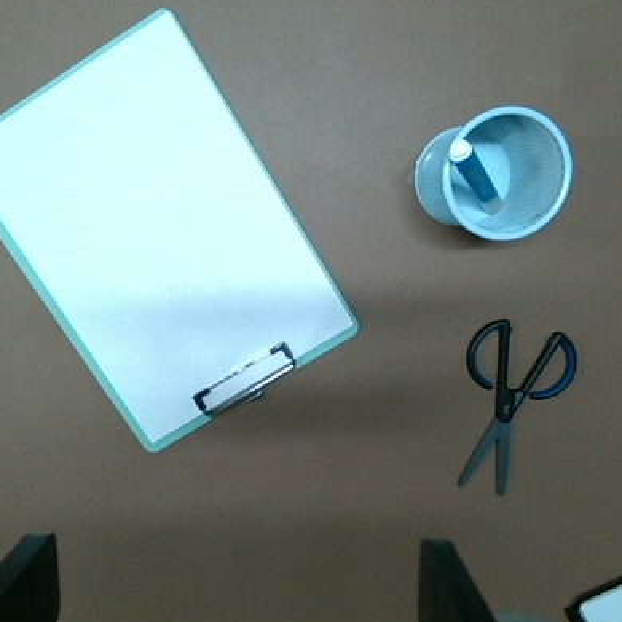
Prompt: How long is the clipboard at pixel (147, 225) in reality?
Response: approximately 310 mm

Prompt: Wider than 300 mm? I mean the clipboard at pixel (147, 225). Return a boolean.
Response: false

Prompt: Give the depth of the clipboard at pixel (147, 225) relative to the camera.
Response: approximately 520 mm

